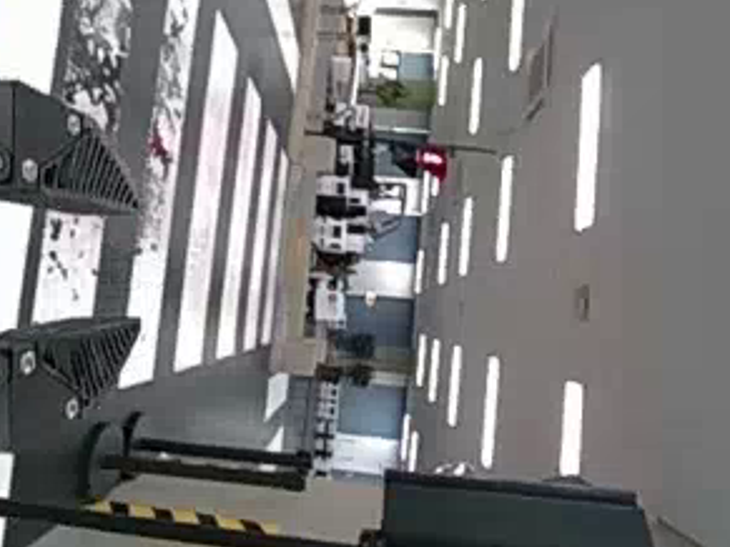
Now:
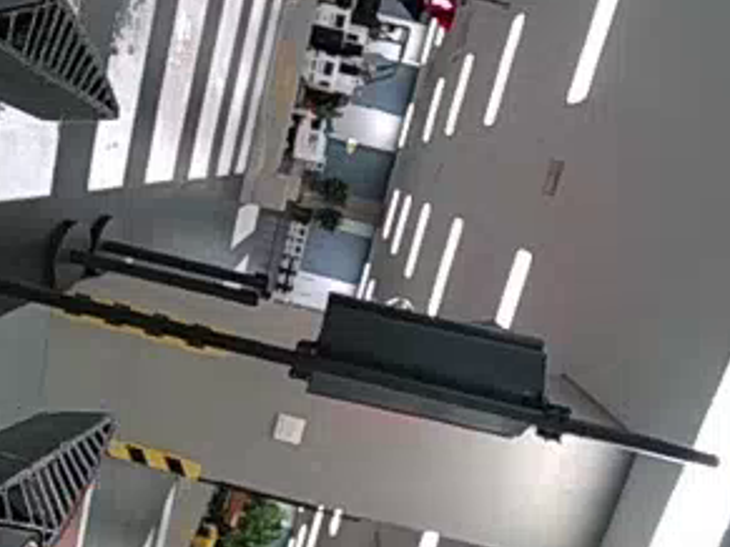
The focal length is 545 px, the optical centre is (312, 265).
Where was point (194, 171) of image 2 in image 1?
[221, 351]
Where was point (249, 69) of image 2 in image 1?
[263, 244]
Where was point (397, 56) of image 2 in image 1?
[399, 210]
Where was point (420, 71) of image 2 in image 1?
[423, 220]
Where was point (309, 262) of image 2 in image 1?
[346, 422]
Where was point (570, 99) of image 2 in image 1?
[578, 226]
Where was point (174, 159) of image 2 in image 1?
[201, 342]
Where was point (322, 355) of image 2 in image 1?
[388, 546]
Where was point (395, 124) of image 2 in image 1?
[408, 271]
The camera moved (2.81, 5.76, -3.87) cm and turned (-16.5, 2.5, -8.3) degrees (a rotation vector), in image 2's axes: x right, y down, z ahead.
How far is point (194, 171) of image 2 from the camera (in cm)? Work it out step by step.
Match in image 1: (221, 351)
Lens distortion: small
With the camera's turn undone = (221, 351) rotated by (16.5, -2.5, 8.3) degrees = (196, 178)
Parallax in y = 178 - 171 = 7 px, too small to triangulate
Depth by eye ≈ 421.8 cm
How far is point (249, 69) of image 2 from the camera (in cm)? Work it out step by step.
Match in image 1: (263, 244)
Lens distortion: small
With the camera's turn undone = (263, 244) rotated by (16.5, -2.5, 8.3) degrees = (251, 71)
Parallax in x = 251 - 249 = 2 px, too small to triangulate
Depth by eye ≈ 533.0 cm
